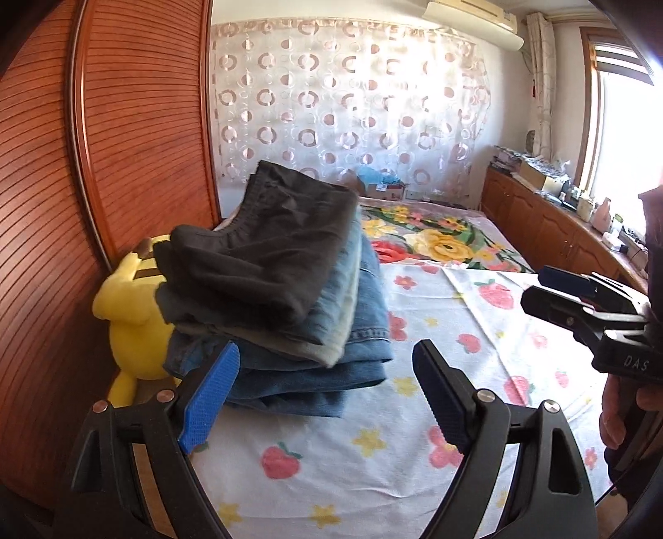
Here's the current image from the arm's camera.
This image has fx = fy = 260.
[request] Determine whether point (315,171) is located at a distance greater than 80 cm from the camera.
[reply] yep
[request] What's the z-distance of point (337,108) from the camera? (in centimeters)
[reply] It's roughly 156.3 cm from the lens.
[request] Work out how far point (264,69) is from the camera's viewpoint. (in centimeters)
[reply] Approximately 136.0 cm.
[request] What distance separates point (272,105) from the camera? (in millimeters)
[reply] About 1537 mm.
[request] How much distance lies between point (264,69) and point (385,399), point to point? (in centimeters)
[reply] It's about 204.3 cm.
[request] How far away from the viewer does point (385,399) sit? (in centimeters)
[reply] Close to 22.9 cm.
